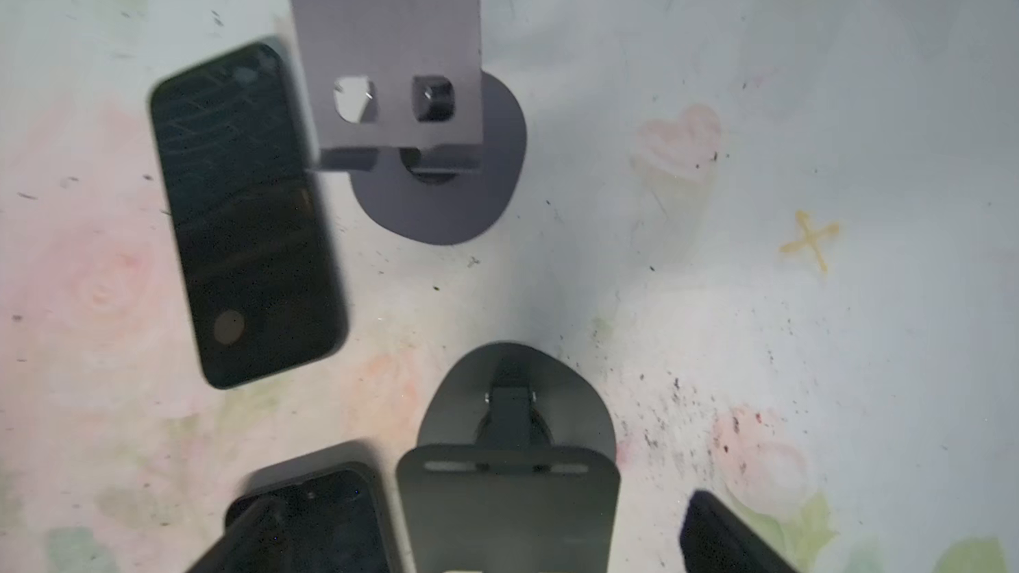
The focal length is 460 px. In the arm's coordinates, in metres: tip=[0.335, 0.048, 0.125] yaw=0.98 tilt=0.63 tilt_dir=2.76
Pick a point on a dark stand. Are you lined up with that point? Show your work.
Dark stand: at (509, 522)
Spot straight below the gripper: (484, 483)
Gap right in the picture ≈ 0.005 m
Gap up in the picture ≈ -0.011 m
Picture right, in the arm's axes = (cos(yaw), sin(yaw)) = (cos(0.98), sin(0.98)) = (0.557, 0.830)
Picture up, in the arm's axes = (-sin(yaw), cos(yaw)) = (-0.830, 0.557)
Move = gap right × picture right + gap up × picture up = 0.005 × (0.557, 0.830) + (-0.011) × (-0.830, 0.557) = (0.012, -0.002) m
Goal = tip + move = (0.335, 0.048) + (0.012, -0.002) = (0.347, 0.046) m
Distance to move = √(0.012² + (-0.002)²) = 0.012 m
Lined up (within 0.02 m)? 0.012 < 0.02, so yes
